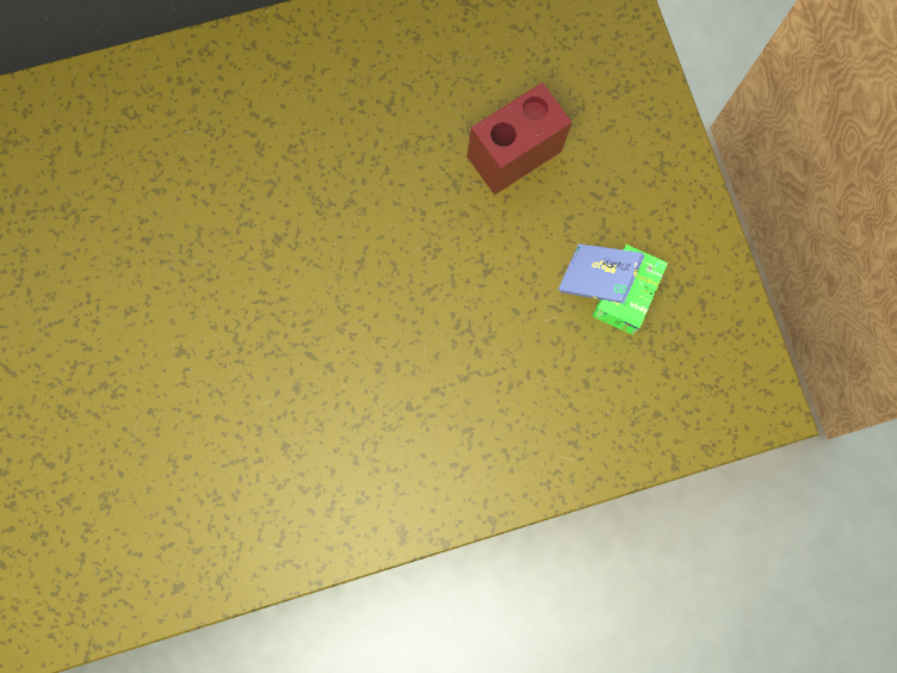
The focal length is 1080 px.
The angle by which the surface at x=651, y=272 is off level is 0 degrees.
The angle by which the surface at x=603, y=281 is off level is 42 degrees.
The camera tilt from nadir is 12 degrees.
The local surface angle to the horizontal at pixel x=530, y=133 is 0 degrees.
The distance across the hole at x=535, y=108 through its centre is 2.5cm.
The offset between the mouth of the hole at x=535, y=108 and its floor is 1.3cm.
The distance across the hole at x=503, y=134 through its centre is 2.5cm.
